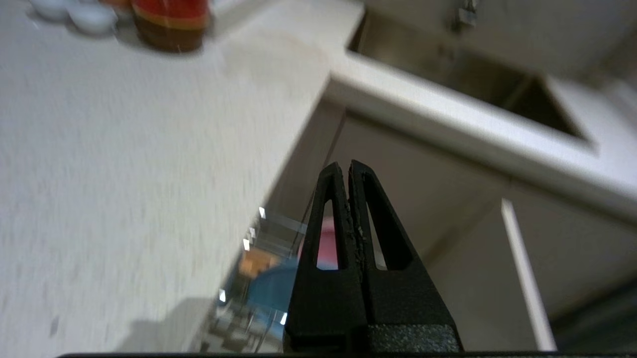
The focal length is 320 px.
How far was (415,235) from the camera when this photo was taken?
67.0cm

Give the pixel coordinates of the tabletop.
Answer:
[125, 149]
